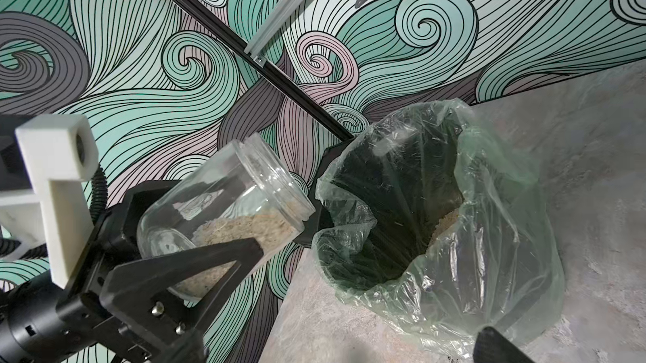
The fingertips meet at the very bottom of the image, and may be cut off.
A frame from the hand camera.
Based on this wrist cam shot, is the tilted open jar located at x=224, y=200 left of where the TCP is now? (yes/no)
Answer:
yes
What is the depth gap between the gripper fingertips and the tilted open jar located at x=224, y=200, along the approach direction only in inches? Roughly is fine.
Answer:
4
